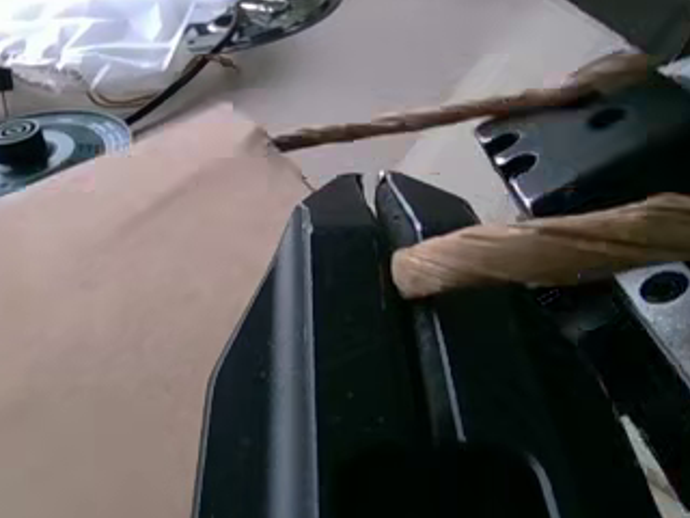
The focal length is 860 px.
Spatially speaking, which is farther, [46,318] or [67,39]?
[67,39]

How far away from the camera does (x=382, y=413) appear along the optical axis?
63 millimetres

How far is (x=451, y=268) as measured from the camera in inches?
2.83

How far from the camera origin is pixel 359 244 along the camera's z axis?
0.251 feet

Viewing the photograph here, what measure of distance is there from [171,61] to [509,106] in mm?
431

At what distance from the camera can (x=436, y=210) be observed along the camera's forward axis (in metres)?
0.088

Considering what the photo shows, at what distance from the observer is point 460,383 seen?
0.064 metres

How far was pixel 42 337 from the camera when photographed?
330 mm

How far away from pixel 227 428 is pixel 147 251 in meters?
0.312

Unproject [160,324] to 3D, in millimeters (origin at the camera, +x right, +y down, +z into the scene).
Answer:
(-70, 25, 326)

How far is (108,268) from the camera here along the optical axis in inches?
14.18

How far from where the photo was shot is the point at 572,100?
13.5 cm

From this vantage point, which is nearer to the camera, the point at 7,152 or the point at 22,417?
the point at 22,417

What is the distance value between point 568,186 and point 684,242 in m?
0.044

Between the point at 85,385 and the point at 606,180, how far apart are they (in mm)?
232

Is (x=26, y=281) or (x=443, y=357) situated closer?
(x=443, y=357)

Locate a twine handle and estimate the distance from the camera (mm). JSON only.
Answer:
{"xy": [645, 227], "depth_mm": 77}

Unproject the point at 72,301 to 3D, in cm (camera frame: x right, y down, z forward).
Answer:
(-11.0, 1.7, 34.5)
